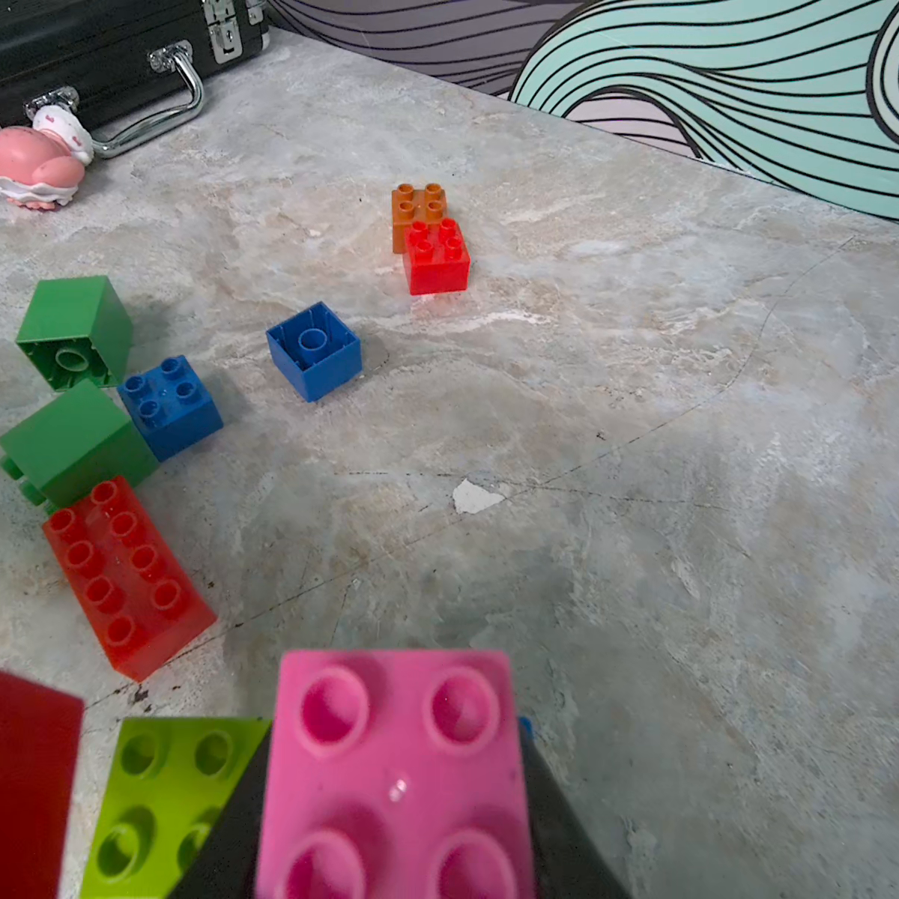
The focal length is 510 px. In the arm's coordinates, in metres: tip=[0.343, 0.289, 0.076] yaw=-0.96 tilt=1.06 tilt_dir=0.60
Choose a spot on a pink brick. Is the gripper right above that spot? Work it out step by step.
Pink brick: pixel (390, 778)
Spot straight below the gripper: (387, 732)
Offset right in the image ≈ -0.001 m
Offset up in the image ≈ -0.008 m
Image right, in the arm's axes = (cos(yaw), sin(yaw)) = (cos(-0.96), sin(-0.96)) = (0.574, -0.819)
Image up, in the arm's axes = (-sin(yaw), cos(yaw)) = (0.819, 0.574)
Move = offset right × image right + offset up × image up = -0.001 × (0.574, -0.819) + (-0.008) × (0.819, 0.574) = (-0.007, -0.004) m
New position = tip + move = (0.343, 0.289) + (-0.007, -0.004) = (0.336, 0.285) m
Length of the move = √((-0.007)² + (-0.004)²) = 0.008 m
Lined up (within 0.02 m)? 0.008 < 0.02, so yes
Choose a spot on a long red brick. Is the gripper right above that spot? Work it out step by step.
Long red brick: pixel (127, 576)
Spot straight below the gripper: (387, 732)
Offset right in the image ≈ -0.090 m
Offset up in the image ≈ 0.052 m
Image right, in the arm's axes = (cos(yaw), sin(yaw)) = (cos(-0.96), sin(-0.96)) = (0.574, -0.819)
Image up, in the arm's axes = (-sin(yaw), cos(yaw)) = (0.819, 0.574)
Move = offset right × image right + offset up × image up = -0.090 × (0.574, -0.819) + 0.052 × (0.819, 0.574) = (-0.009, 0.104) m
New position = tip + move = (0.343, 0.289) + (-0.009, 0.104) = (0.334, 0.393) m
Length of the move = √((-0.009)² + 0.104²) = 0.104 m
Lined up (within 0.02 m)? 0.104 ≥ 0.02, so no
